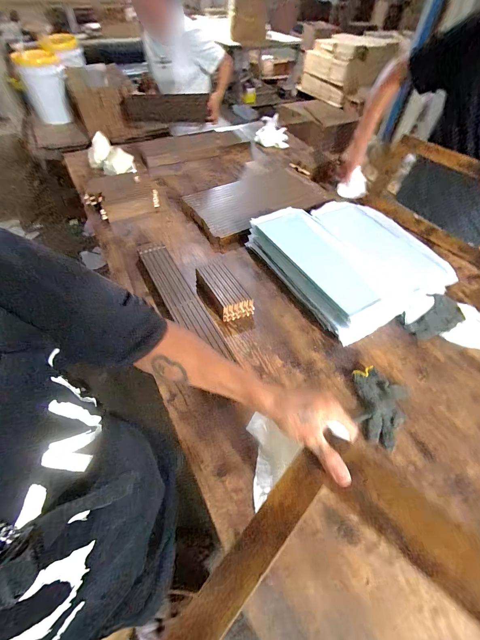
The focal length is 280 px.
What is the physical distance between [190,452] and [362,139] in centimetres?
134.8

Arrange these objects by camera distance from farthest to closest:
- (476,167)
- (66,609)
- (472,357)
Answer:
(476,167)
(472,357)
(66,609)

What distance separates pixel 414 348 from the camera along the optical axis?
2.600ft

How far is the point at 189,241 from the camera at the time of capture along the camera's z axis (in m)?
1.110

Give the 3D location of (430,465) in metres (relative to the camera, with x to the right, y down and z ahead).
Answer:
(0.401, 0.308, 0.595)

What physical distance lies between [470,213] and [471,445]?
3.267 feet

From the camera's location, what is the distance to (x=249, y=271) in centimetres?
97.7

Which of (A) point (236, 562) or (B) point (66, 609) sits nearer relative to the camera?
(B) point (66, 609)

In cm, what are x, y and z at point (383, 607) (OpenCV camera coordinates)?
(23.4, 46.9, 46.0)

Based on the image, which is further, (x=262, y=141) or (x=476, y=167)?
(x=262, y=141)

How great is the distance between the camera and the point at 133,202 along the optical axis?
1089mm

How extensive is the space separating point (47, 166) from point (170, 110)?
3.544ft

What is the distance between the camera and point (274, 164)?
150.1 centimetres

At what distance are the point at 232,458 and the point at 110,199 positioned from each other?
1.040 metres

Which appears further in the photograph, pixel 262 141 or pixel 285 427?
pixel 262 141

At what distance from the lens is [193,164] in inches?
56.13

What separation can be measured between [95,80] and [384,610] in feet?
8.994

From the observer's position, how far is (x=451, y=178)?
1130mm

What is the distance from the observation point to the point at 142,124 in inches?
75.34

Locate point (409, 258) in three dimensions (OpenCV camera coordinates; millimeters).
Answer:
(555, -200, 922)

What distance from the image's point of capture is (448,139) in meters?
1.158

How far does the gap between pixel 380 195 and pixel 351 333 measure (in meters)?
0.757

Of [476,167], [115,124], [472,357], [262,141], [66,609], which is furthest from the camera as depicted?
[115,124]
